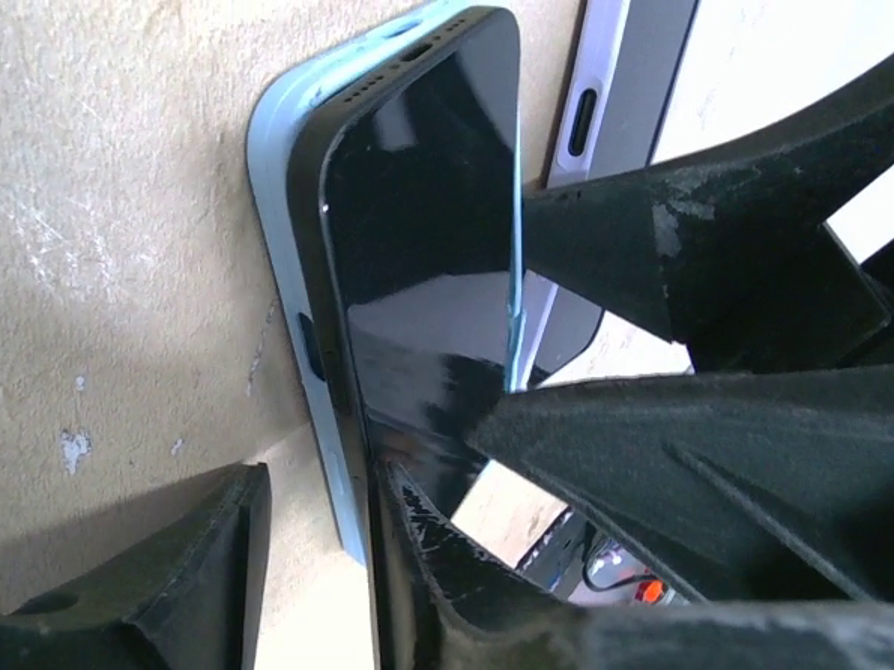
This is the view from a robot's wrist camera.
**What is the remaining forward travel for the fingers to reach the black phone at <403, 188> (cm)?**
About 3 cm, forward only.

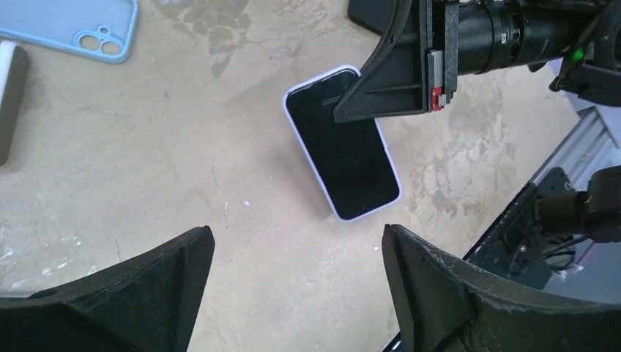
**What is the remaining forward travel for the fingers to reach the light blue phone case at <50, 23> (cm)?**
About 22 cm, forward only.

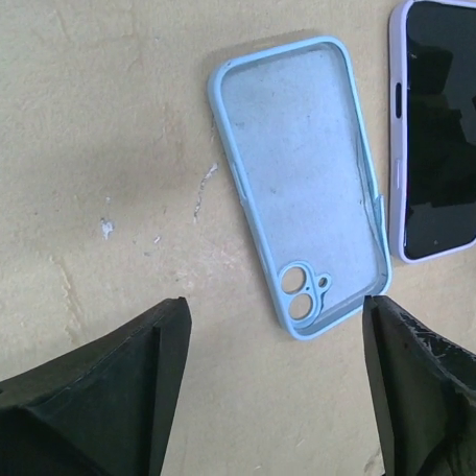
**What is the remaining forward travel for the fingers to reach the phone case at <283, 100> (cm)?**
About 12 cm, forward only.

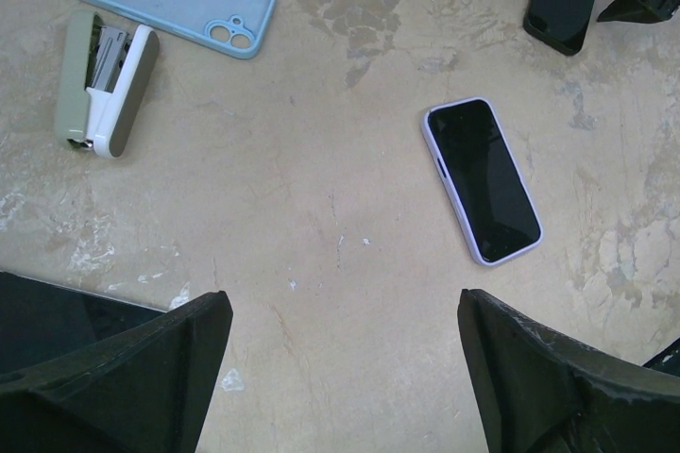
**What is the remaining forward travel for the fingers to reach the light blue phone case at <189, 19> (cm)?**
About 27 cm, forward only.

